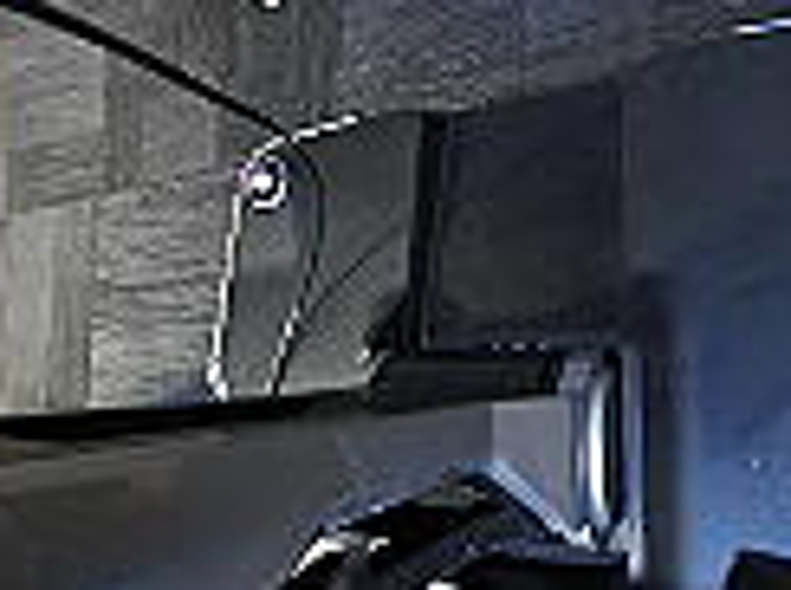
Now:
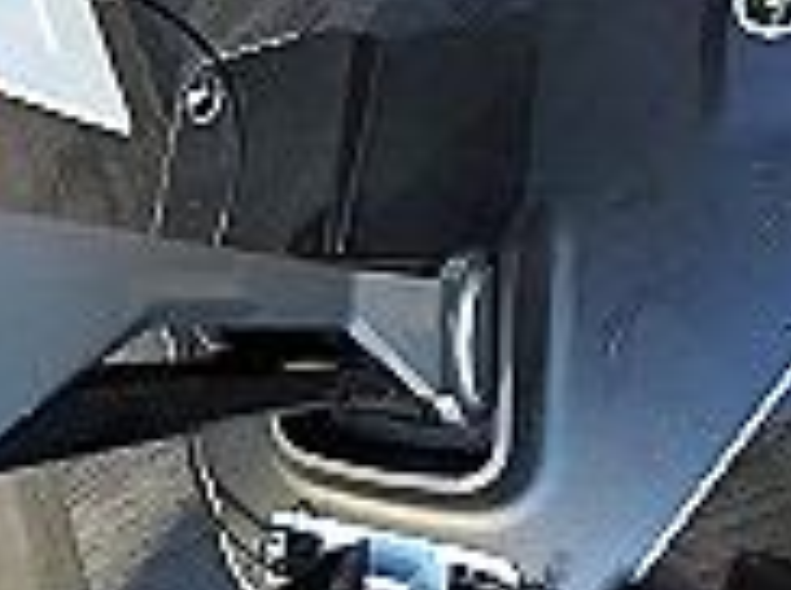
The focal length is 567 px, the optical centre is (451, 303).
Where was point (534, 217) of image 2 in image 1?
[645, 305]
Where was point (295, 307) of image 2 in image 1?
[447, 466]
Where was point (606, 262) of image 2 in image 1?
[735, 356]
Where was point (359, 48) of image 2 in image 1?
[430, 125]
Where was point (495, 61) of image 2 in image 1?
[578, 134]
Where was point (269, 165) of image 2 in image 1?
[340, 250]
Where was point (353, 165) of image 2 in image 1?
[430, 247]
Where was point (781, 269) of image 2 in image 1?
out of view
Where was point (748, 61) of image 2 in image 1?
out of view
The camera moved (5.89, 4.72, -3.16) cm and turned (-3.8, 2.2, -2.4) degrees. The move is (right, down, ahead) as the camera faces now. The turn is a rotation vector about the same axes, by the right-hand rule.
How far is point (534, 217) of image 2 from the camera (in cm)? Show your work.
Same point in image 1: (645, 305)
Lens distortion: small
Corrected for the turn = (645, 305) rotated by (3.8, -2.2, 2.4) degrees = (622, 275)
Shift in x = 622 − 534 = 88 px
Pixels from centre = 622 − 451 = 171 px
Depth = (focal length × move right − pixels from centre × move ahead) ÷ shift = (567 × 5.89 − 171 × (-3.16)) ÷ 88 = (3339.63 − (-540.36)) ÷ 88 = 3879.99 ÷ 88 = 44.1 cm
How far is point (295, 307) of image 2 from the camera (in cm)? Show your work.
Same point in image 1: (447, 466)
Lens distortion: small
Corrected for the turn = (447, 466) rotated by (3.8, -2.2, 2.4) degrees = (420, 425)
Shift in x = 420 − 295 = 125 px
Pixels from centre = 420 − 451 = -31 px
Depth = (focal length × move right − pixels from centre × move ahead) ÷ shift = (567 × 5.89 − (-31) × (-3.16)) ÷ 125 = (3339.63 − 97.96) ÷ 125 = 3241.67 ÷ 125 = 25.9 cm
